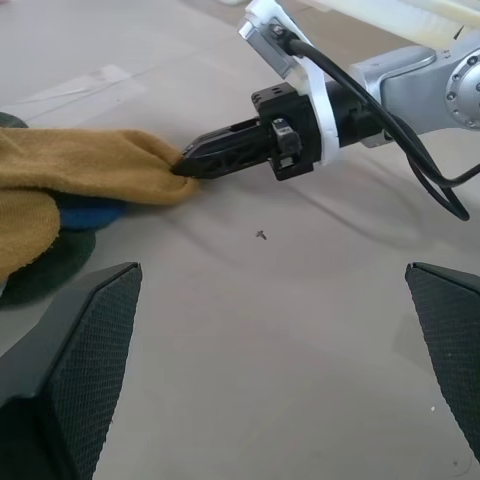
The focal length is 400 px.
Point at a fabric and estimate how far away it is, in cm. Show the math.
Position in the image: (64, 259)
Opposite edges: (5, 307), (92, 232)
Size in pixels = √((92 − 5)² + (307 − 232)²) = 115 px
Physical size ≈ 6.1 cm
Distance from the camera = focal length × physical size ÷ size in pixels = 400 × 6.1 ÷ 115 = 21.2 cm
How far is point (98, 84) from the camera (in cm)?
35.8
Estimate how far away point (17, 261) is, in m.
0.186
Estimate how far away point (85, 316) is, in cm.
7.1
